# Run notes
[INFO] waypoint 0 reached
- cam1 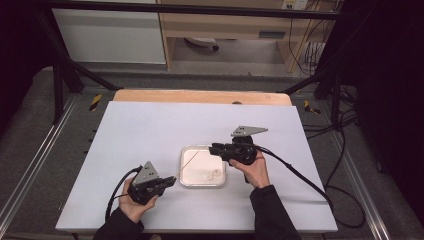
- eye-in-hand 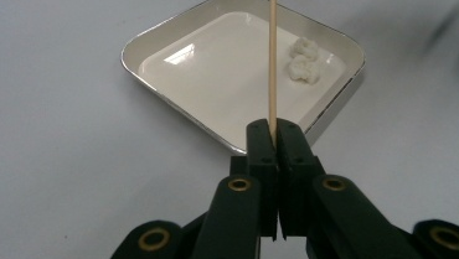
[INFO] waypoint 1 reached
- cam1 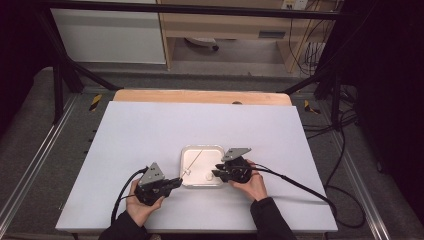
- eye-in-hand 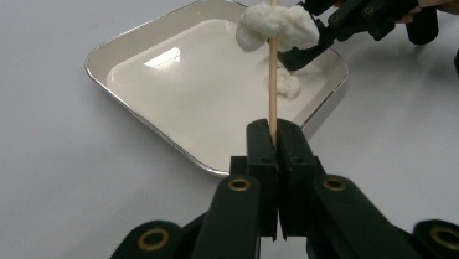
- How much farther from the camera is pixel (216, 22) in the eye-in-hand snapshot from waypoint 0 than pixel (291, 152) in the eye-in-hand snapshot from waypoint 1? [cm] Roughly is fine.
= 18
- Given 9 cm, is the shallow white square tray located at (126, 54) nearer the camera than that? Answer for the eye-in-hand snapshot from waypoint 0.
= nope
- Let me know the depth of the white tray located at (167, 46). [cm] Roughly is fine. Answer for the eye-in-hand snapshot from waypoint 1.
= 23
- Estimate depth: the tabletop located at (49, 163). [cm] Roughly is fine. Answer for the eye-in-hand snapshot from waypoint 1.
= 16
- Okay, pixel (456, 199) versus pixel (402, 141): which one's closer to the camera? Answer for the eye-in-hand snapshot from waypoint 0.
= pixel (456, 199)
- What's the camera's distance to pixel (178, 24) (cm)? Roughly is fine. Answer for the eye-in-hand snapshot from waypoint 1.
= 24
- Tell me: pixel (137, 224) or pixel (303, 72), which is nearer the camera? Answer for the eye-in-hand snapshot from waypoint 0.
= pixel (137, 224)
